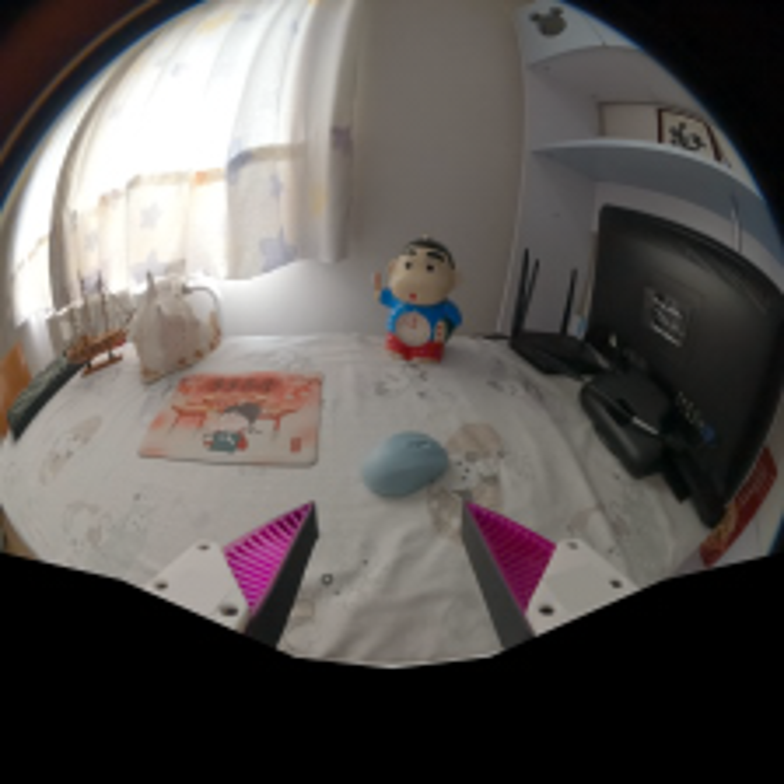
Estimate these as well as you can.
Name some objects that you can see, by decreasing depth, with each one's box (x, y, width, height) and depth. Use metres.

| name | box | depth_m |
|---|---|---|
| cartoon boy figurine | [374, 238, 88, 122] | 0.459 |
| white fabric bag | [130, 273, 90, 109] | 0.420 |
| red mouse pad | [140, 371, 182, 95] | 0.391 |
| cartoon boy figurine | [203, 402, 56, 53] | 0.379 |
| blue computer mouse | [360, 430, 88, 67] | 0.312 |

